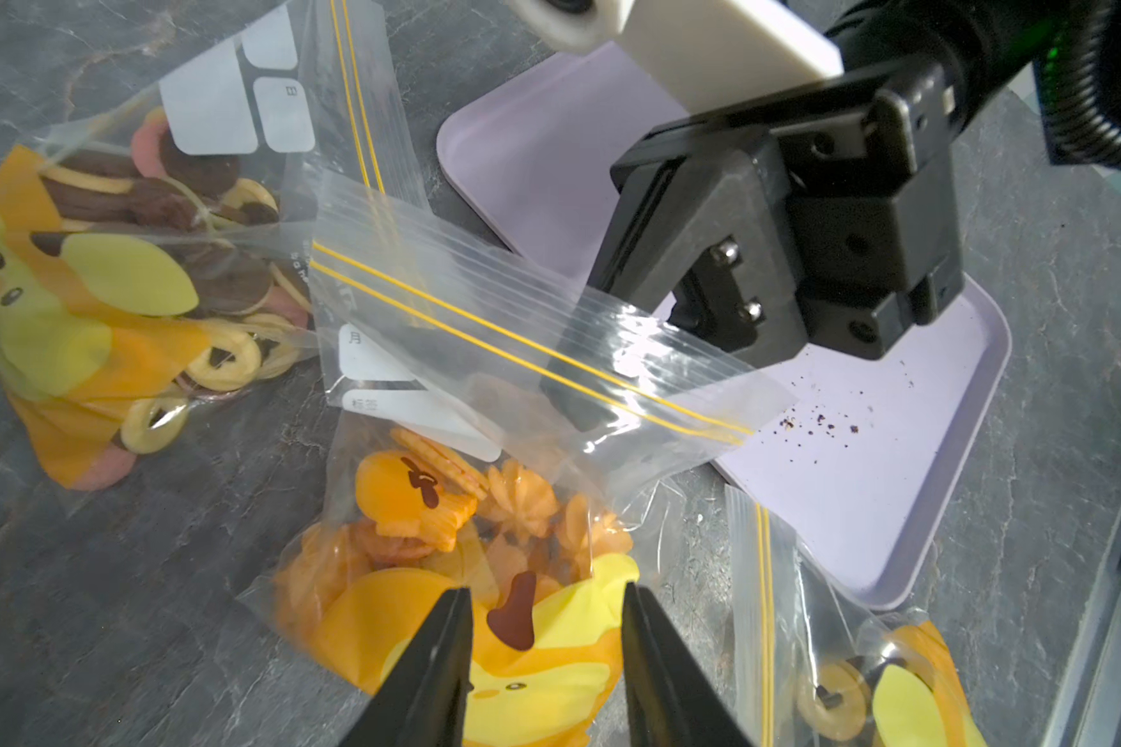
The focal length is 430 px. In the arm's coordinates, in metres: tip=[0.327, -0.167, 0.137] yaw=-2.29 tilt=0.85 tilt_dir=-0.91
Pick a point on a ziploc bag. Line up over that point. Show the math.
Ziploc bag: at (136, 238)
Going straight down, the gripper lands at: (489, 576)
Gap right in the picture ≈ -0.143 m
Gap up in the picture ≈ 0.112 m
Picture right, in the arm's axes = (cos(yaw), sin(yaw)) = (cos(-2.29), sin(-2.29)) = (-0.659, -0.752)
Picture up, in the arm's axes = (-sin(yaw), cos(yaw)) = (0.752, -0.659)
Move = gap right · picture right + gap up · picture up = -0.143 · (-0.659, -0.752) + 0.112 · (0.752, -0.659) = (0.178, 0.034) m
Goal = tip + move = (0.327, -0.167) + (0.178, 0.034) = (0.505, -0.133) m
Distance to move = √(0.178² + 0.034²) = 0.181 m
Lined up before the move (within 0.02 m)? 0.181 ≥ 0.02, so no
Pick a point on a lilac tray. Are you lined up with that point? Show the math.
Lilac tray: at (856, 467)
Going straight down, the gripper lands at: (489, 576)
Gap right in the picture ≈ 0.228 m
Gap up in the picture ≈ 0.056 m
Picture right, in the arm's axes = (cos(yaw), sin(yaw)) = (cos(-2.29), sin(-2.29)) = (-0.659, -0.752)
Picture up, in the arm's axes = (-sin(yaw), cos(yaw)) = (0.752, -0.659)
Move = gap right · picture right + gap up · picture up = 0.228 · (-0.659, -0.752) + 0.056 · (0.752, -0.659) = (-0.108, -0.208) m
Goal = tip + move = (0.327, -0.167) + (-0.108, -0.208) = (0.219, -0.375) m
Distance to move = √((-0.108)² + (-0.208)²) = 0.234 m
Lined up (within 0.02 m)? 0.234 ≥ 0.02, so no
